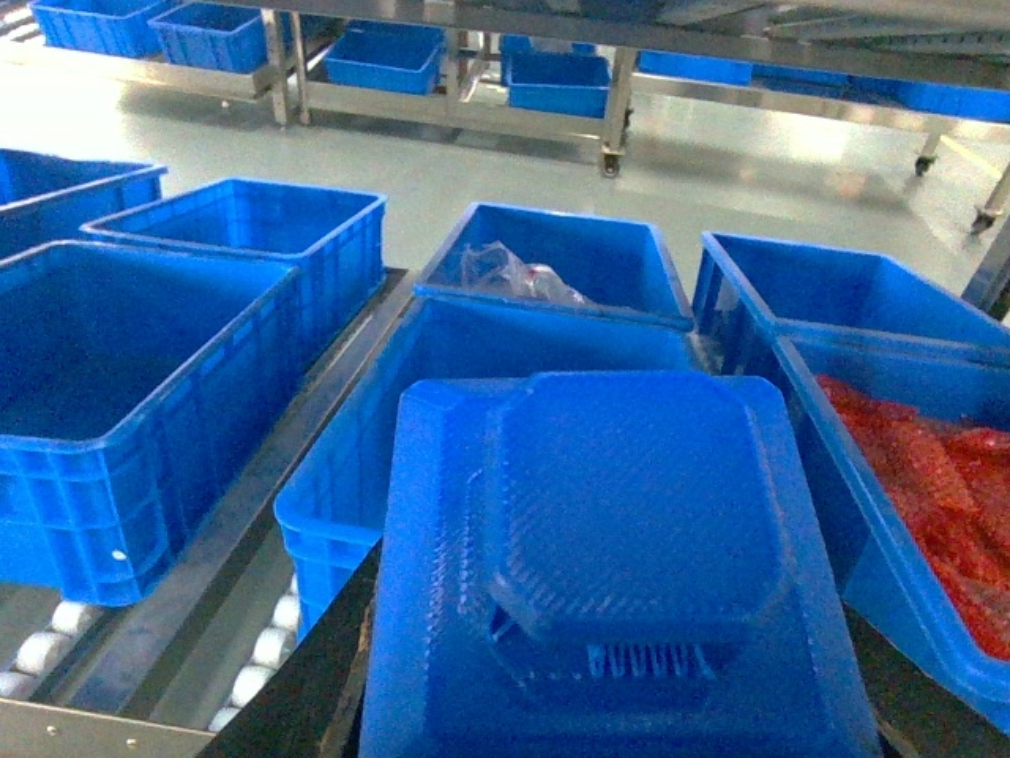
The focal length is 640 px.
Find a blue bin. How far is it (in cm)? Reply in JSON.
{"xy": [625, 259], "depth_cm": 118.1}
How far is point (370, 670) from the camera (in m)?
0.062
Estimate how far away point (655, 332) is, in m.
0.752
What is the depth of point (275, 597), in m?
0.563
